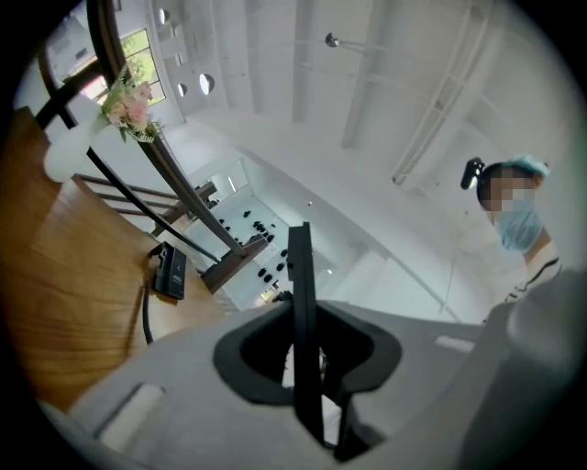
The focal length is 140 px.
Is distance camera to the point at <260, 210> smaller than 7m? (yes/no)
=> Yes.
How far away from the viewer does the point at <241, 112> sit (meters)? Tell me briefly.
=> Estimated at 3.54m.
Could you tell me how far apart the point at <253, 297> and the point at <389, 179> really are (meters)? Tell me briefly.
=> About 3.97m.
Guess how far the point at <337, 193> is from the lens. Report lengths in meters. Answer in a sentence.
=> The point at <337, 193> sits about 1.97m away.
